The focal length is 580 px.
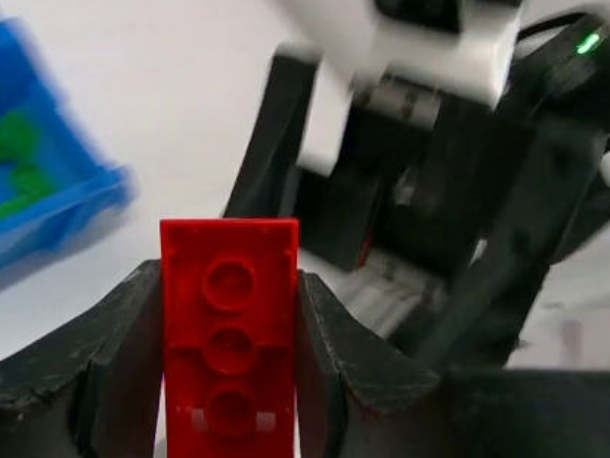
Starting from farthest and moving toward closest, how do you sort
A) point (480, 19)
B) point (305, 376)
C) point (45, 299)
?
1. point (45, 299)
2. point (480, 19)
3. point (305, 376)

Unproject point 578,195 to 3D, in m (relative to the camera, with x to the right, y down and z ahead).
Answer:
(0.095, -0.012, 0.209)

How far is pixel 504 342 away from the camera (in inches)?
9.37

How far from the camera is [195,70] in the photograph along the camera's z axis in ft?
2.39

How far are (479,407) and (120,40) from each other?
2.345 ft

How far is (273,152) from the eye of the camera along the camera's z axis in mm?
249

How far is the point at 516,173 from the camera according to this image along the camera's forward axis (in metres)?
0.23

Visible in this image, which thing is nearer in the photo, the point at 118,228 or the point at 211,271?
the point at 211,271

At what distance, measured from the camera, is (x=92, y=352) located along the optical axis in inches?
3.40

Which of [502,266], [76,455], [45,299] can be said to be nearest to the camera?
[76,455]

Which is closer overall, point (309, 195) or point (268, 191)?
point (268, 191)

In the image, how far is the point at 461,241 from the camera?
10.05 inches

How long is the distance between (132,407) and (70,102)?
553 mm

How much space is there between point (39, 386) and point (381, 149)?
212 millimetres

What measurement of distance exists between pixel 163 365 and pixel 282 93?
0.15 meters

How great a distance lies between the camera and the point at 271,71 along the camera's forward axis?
25.4 centimetres

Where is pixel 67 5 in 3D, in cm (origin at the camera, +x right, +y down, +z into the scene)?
(-27.6, -26.0, 64.5)

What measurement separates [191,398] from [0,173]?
443mm

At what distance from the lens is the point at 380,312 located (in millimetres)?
276

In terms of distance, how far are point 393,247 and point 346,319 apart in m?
0.18

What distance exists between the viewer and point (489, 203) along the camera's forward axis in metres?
0.24

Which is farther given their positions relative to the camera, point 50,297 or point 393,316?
point 50,297

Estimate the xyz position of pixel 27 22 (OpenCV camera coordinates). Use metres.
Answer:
(-0.300, -0.223, 0.597)
